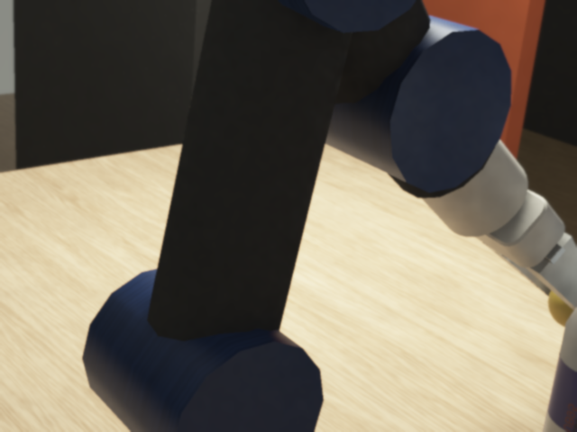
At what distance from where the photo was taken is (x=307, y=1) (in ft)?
1.578

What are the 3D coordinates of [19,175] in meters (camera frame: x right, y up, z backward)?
(-0.357, 0.053, -1.307)

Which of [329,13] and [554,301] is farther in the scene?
[554,301]

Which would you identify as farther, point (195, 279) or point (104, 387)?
point (104, 387)

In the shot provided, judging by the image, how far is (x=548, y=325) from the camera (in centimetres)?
102.9

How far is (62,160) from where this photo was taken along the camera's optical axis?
2275 mm

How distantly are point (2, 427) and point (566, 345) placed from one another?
43.9 cm

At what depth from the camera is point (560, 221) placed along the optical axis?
706 millimetres

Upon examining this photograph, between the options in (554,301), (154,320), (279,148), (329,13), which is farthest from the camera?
(554,301)

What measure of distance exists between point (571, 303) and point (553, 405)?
80 mm

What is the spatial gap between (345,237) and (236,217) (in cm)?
67.9

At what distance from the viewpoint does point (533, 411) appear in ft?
2.848

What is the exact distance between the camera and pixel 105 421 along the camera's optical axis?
79.9cm

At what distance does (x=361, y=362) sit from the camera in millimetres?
923

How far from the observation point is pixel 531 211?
2.282 feet

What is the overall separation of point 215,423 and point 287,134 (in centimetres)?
16.4

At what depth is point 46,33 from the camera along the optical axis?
2.226m

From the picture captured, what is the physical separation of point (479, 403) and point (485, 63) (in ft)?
1.228

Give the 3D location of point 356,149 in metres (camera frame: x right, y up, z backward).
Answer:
(0.043, 0.042, -0.626)

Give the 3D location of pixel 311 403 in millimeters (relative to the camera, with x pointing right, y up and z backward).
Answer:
(14, -112, -586)

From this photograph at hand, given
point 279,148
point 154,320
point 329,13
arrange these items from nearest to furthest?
point 329,13 → point 279,148 → point 154,320

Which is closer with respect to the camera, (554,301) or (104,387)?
(104,387)
